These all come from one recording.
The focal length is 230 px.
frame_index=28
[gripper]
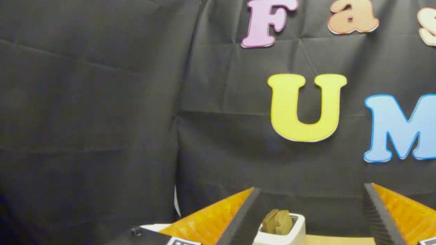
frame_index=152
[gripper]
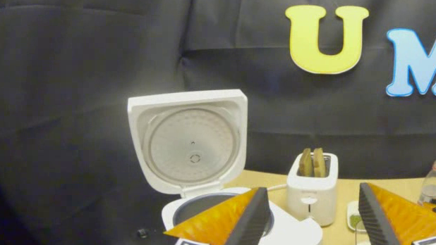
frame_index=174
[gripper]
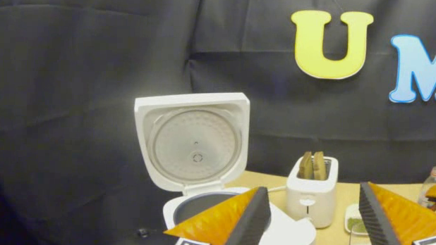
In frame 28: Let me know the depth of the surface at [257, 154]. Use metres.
1.02
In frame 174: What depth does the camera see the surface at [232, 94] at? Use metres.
0.46
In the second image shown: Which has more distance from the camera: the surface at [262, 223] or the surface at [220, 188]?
surface at [220, 188]
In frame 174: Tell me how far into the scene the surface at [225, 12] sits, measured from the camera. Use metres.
1.03
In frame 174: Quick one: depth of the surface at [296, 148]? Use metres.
0.95
